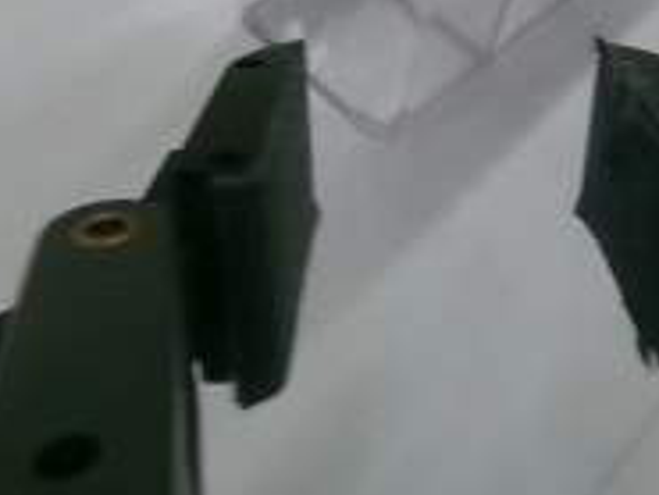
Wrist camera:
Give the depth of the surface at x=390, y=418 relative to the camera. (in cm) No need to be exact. 17cm
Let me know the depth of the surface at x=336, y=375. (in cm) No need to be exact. 17cm
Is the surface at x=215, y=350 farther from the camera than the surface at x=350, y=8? no
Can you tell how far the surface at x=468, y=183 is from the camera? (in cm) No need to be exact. 20cm
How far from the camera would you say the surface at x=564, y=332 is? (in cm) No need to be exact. 18cm
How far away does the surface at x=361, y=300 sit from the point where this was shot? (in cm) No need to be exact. 18cm
